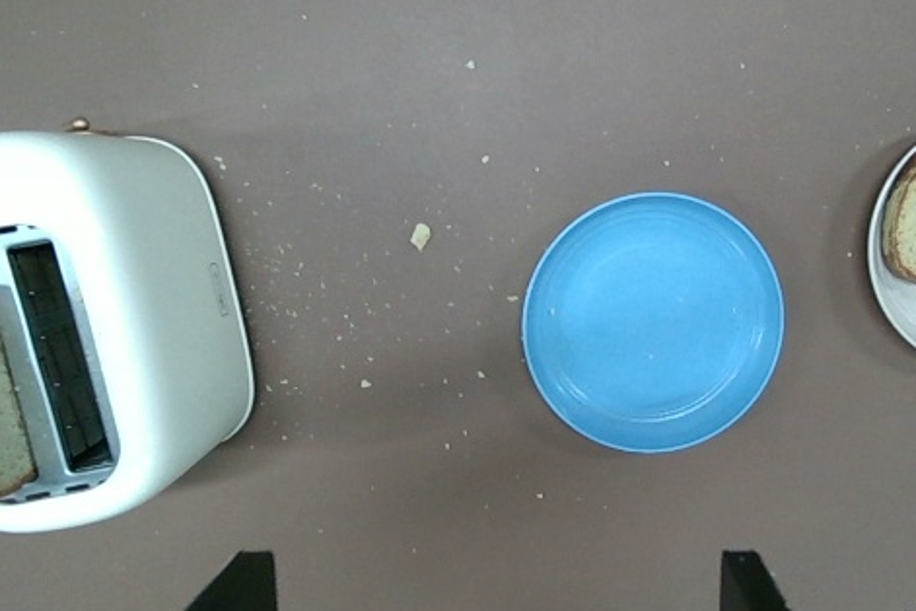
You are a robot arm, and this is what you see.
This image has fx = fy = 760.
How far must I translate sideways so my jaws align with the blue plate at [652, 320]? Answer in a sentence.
The sideways correction needed to align the end effector with the blue plate at [652, 320] is 9 centimeters to the right.
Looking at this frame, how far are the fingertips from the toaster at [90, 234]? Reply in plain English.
Straight-line range from the fingertips to the toaster at [90, 234]: 35 centimeters.
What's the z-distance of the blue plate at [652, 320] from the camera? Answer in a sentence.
The scene depth at the blue plate at [652, 320] is 59 centimeters.
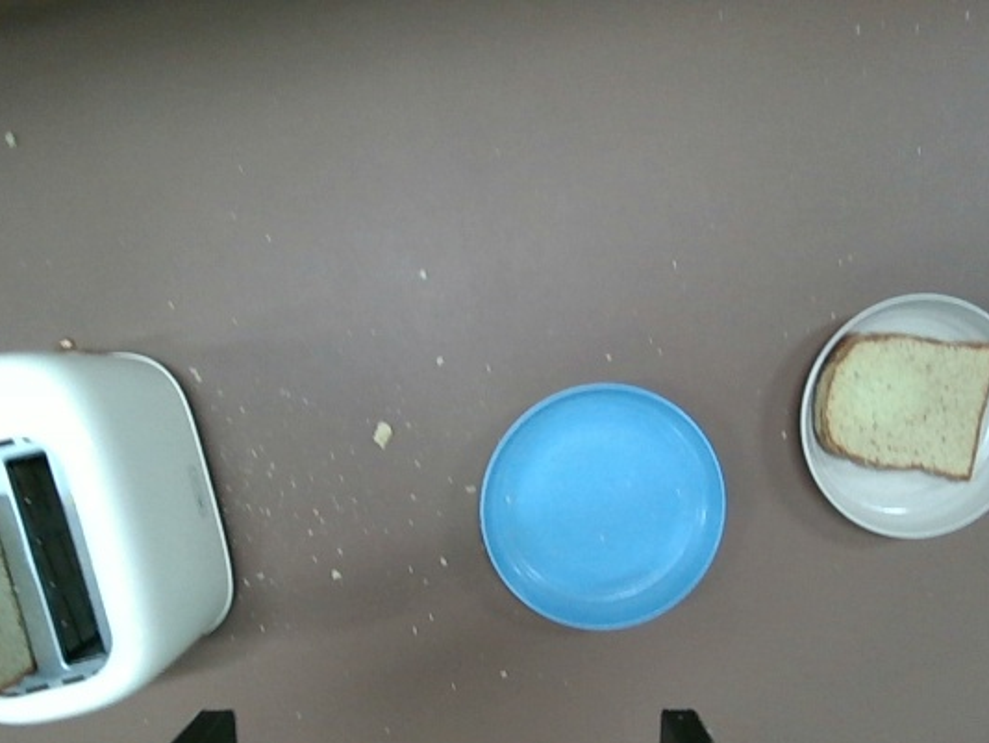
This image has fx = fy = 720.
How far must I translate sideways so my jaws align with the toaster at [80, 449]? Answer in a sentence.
The sideways correction needed to align the end effector with the toaster at [80, 449] is 24 centimeters to the left.
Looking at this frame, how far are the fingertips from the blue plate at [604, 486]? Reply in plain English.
Straight-line range from the fingertips to the blue plate at [604, 486]: 44 centimeters.
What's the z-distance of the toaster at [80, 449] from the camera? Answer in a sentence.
The scene depth at the toaster at [80, 449] is 42 centimeters.
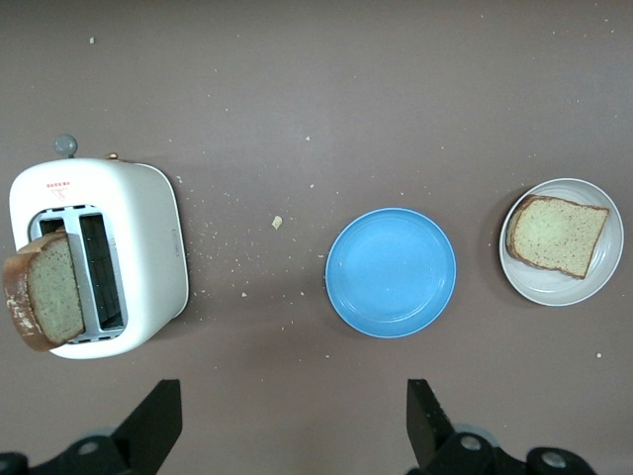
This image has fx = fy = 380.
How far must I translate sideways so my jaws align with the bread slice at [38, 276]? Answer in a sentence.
The sideways correction needed to align the end effector with the bread slice at [38, 276] is 25 centimeters to the left.
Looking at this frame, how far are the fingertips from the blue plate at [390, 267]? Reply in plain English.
Straight-line range from the fingertips to the blue plate at [390, 267]: 45 centimeters.
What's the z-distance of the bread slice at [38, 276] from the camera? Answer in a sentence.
The scene depth at the bread slice at [38, 276] is 36 centimeters.
